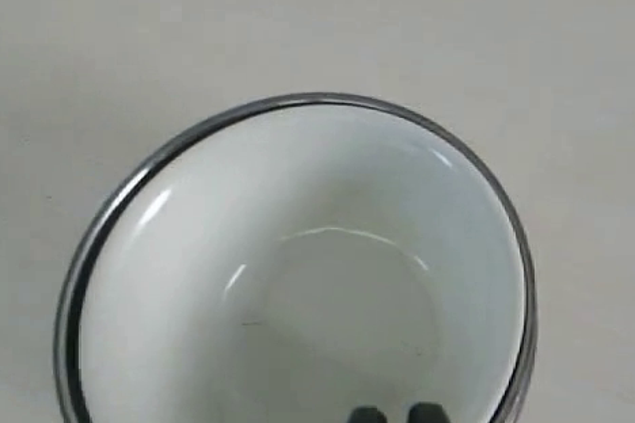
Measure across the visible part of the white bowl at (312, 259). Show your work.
Actual size ≈ 13.3 cm
Edges: (58, 345), (533, 298)
Apparent size = √((533 - 58)² + (345 - 298)²) = 477 px
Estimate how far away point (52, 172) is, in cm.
32.4
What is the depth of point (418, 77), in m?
0.318
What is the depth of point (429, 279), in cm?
24.0
